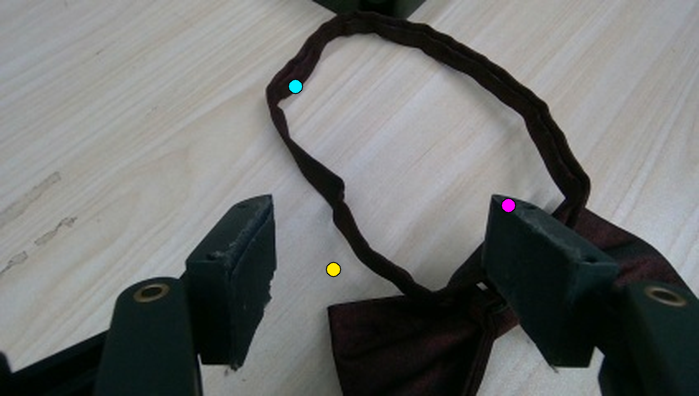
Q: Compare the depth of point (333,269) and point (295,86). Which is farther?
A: point (295,86)
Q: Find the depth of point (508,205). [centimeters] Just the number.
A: 9.1
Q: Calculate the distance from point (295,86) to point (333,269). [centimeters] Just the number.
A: 9.7
